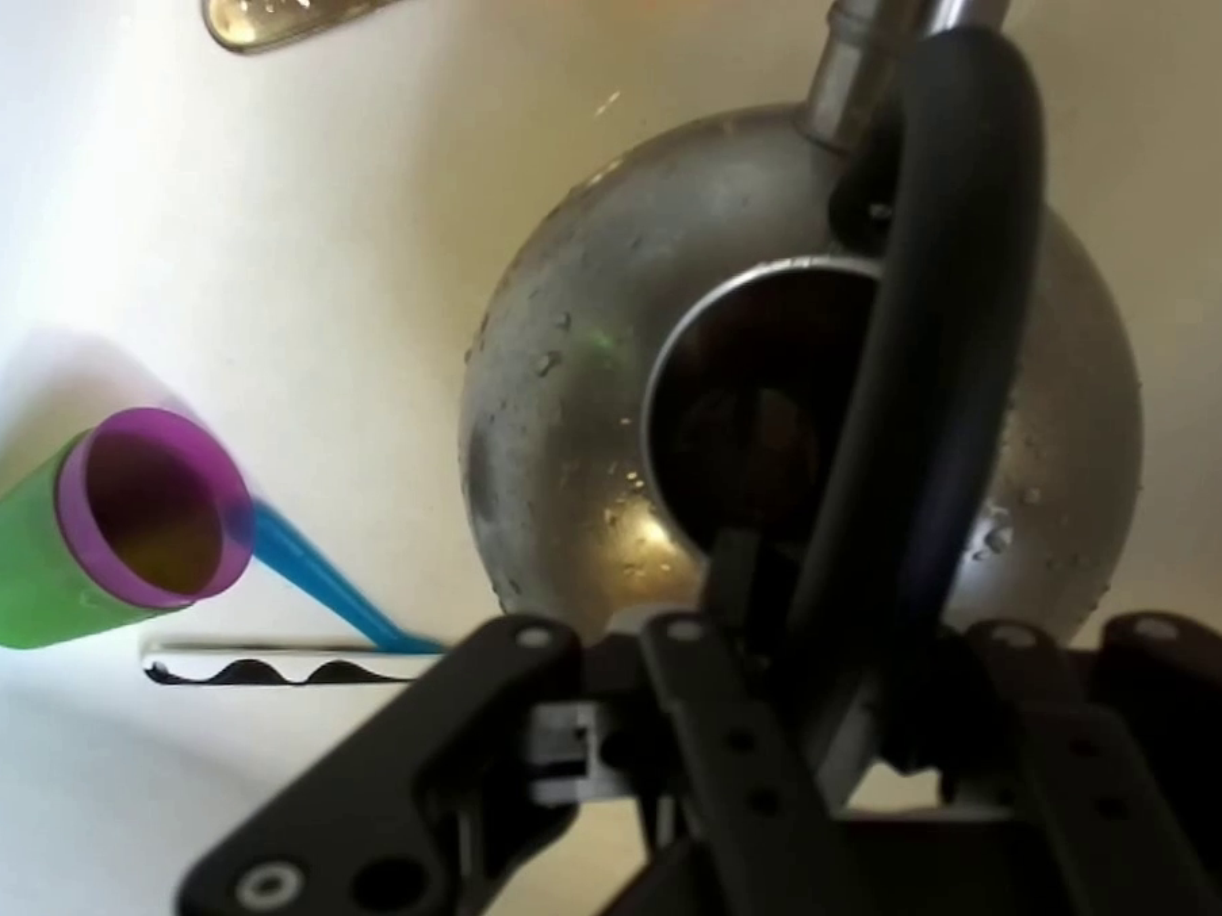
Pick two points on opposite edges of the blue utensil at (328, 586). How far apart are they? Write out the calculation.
Physical size ≈ 9.0 cm
Opposite edges: (253, 523), (410, 654)
Size in pixels = sqrt((410 - 253)^2 + (654 - 523)^2) = 204 px
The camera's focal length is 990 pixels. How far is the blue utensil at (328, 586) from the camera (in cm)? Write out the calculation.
Depth = focal length * physical size / size in pixels = 990 * 9.0 / 204 = 43.7 cm
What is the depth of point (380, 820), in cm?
9.2
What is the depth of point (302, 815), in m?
0.093
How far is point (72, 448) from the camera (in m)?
0.357
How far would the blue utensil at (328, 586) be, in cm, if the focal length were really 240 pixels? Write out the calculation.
Depth = focal length * physical size / size in pixels = 240 * 9.0 / 204 = 10.6 cm
